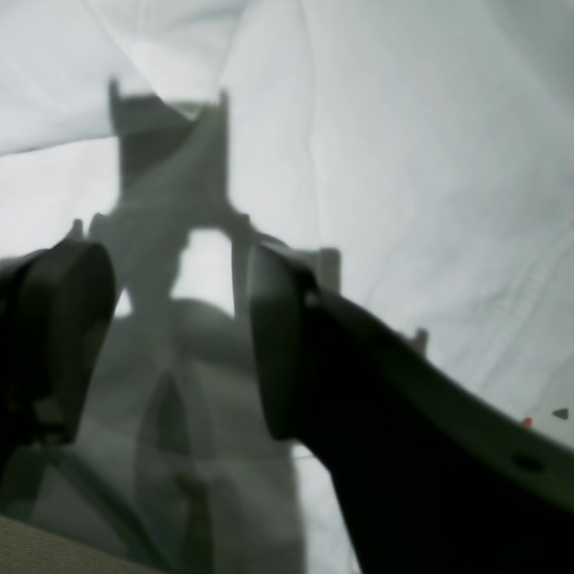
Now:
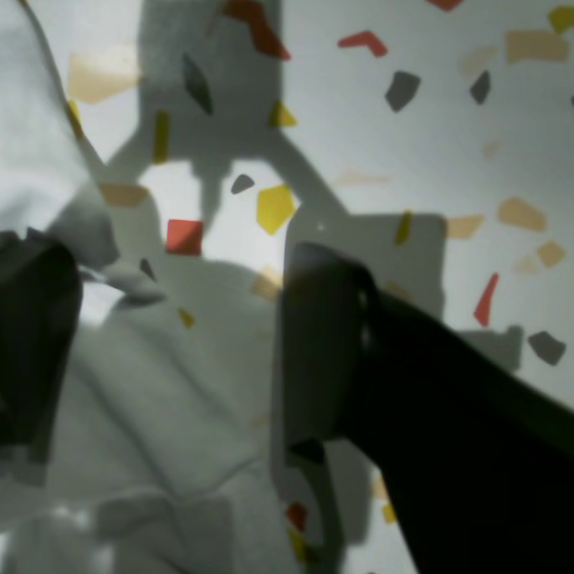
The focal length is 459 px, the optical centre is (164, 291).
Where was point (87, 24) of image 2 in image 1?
out of view
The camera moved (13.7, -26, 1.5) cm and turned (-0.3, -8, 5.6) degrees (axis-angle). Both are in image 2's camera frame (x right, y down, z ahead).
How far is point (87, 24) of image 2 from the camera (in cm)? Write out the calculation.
Match in image 1: out of view, so can't triangulate
Estimated depth ~ 12.8 cm
